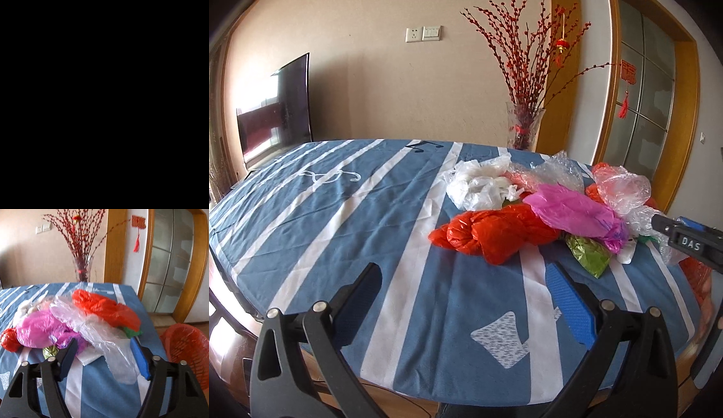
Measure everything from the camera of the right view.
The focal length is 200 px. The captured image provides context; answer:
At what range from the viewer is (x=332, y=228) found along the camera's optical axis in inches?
8.77

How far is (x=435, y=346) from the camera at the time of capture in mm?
127

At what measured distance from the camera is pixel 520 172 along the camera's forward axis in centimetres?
32.2

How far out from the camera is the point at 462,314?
6.06 inches

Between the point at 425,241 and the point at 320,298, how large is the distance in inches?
5.38

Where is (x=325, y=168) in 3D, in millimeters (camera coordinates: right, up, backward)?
(-336, 102, -386)

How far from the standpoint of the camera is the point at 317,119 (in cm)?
89.4

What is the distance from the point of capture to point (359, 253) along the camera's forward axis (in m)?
0.20

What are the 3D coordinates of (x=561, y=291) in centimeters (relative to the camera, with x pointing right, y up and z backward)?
(5.3, -4.4, -9.2)

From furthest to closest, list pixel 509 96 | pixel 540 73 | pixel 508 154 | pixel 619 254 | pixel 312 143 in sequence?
pixel 509 96 → pixel 312 143 → pixel 540 73 → pixel 508 154 → pixel 619 254

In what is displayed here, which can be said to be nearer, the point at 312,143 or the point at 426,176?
the point at 426,176

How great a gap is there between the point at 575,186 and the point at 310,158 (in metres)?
0.70

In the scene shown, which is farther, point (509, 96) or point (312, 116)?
point (312, 116)

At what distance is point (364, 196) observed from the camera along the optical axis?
292 millimetres

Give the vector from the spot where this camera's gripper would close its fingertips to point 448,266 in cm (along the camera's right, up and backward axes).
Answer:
(-1.6, -2.3, -6.7)

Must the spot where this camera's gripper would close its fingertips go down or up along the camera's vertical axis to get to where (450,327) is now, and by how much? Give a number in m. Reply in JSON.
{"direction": "down", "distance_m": 0.062}

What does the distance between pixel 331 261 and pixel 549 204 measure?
25.3 centimetres

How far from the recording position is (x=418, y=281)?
0.18 m

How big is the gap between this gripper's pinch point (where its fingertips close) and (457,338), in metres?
0.07

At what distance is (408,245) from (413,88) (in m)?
0.88

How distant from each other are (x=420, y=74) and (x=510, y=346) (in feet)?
3.33

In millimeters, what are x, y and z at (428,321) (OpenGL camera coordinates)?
(-30, -93, -145)

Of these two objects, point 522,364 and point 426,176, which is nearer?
point 522,364

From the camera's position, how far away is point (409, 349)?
0.400 ft

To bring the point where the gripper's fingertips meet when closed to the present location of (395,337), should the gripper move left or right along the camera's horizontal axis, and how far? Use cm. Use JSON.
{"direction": "left", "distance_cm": 5.6}

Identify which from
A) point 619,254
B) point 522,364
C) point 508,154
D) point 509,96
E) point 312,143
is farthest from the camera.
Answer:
point 509,96

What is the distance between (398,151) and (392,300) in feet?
1.35
